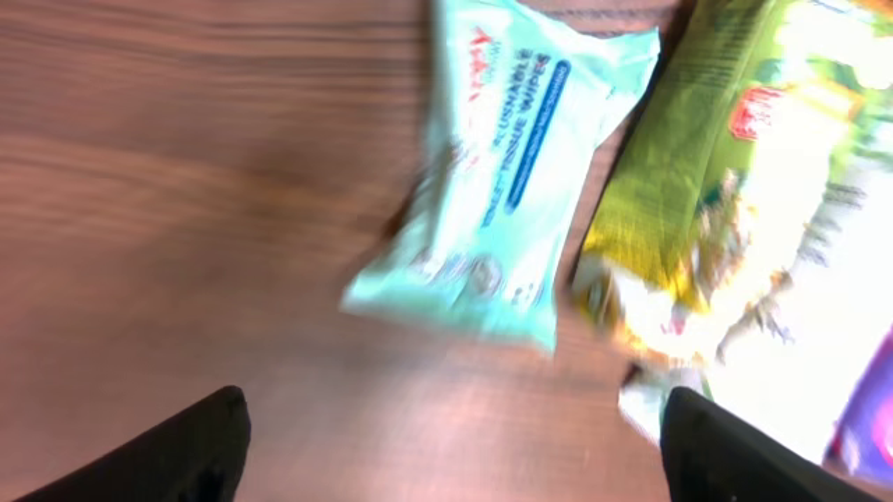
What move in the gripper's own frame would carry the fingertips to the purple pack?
right 0.152 m, down 0.055 m, forward 0.048 m

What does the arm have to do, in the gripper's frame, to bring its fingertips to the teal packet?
right 0.030 m, up 0.057 m, forward 0.082 m

